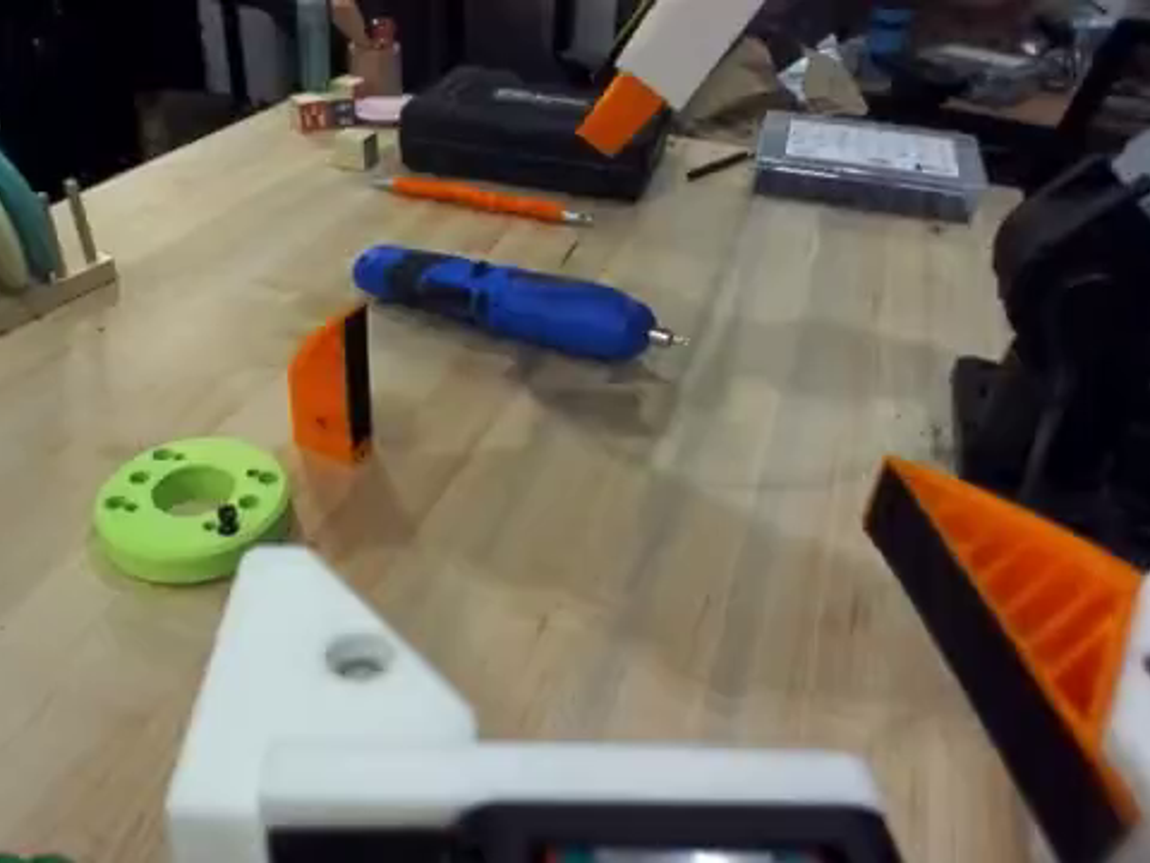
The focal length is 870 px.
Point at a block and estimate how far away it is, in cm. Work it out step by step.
Location: (331, 387)
Edge pixels: (288, 386), (369, 383)
Size in pixels = sqrt((369 - 288)^2 + (386 - 383)^2) = 81 px
Real size ≈ 4.2 cm
Depth = focal length * real size / size in pixels = 870 * 4.2 / 81 = 45.1 cm
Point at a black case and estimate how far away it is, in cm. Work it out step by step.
Location: (528, 121)
Edge pixels: (401, 112), (661, 150)
Size in pixels = sqrt((661 - 401)^2 + (150 - 112)^2) = 263 px
Real size ≈ 23.8 cm
Depth = focal length * real size / size in pixels = 870 * 23.8 / 263 = 78.7 cm
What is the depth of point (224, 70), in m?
2.859
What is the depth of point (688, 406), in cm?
52.1
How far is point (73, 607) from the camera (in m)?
0.377
